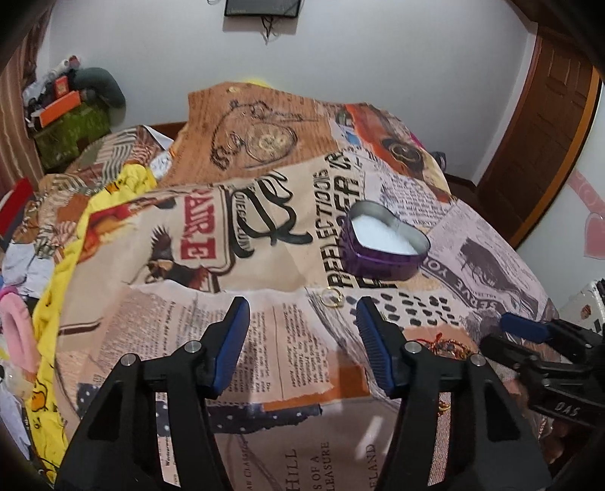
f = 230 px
What's the range from the camera to the wall located at (378, 57)?
Answer: About 1.032 m
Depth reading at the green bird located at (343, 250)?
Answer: Green bird not found
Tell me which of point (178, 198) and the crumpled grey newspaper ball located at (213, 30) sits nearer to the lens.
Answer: No crumpled grey newspaper ball in view
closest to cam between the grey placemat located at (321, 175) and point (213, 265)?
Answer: No grey placemat visible
